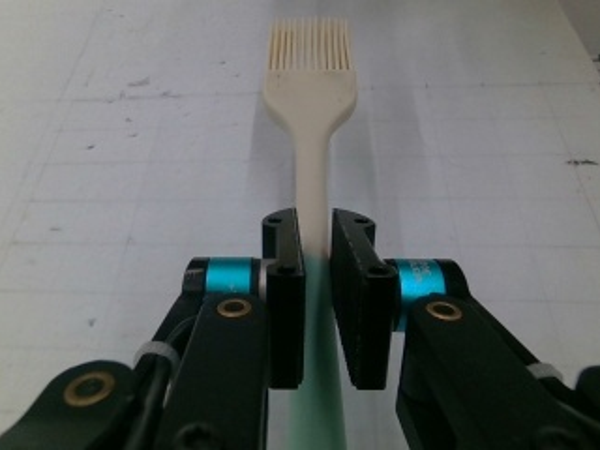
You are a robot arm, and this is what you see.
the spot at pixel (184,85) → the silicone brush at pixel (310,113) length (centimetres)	9.4
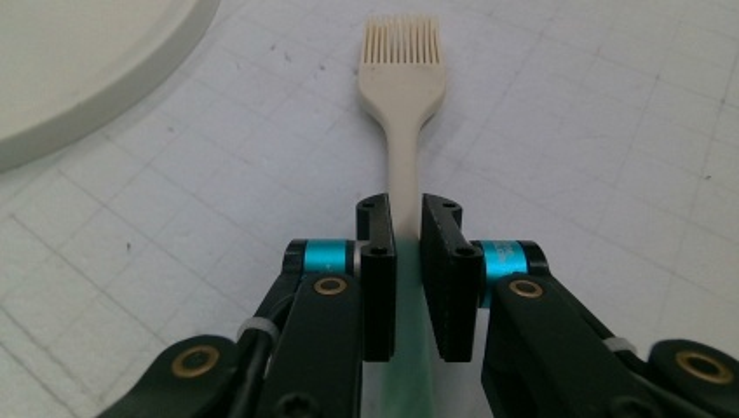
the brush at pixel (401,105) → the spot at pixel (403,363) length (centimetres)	8.3
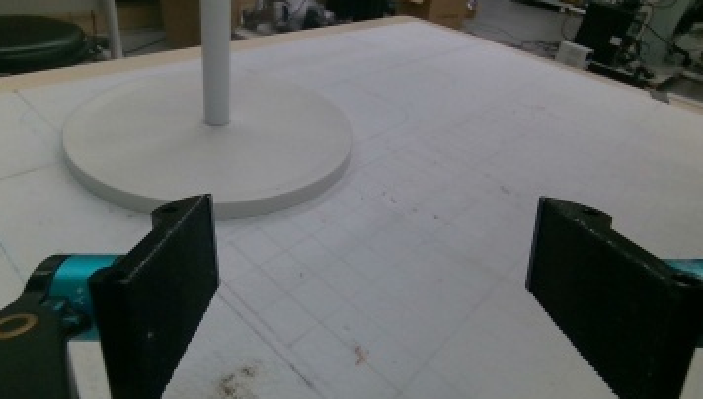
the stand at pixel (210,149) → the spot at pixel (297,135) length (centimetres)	6.8
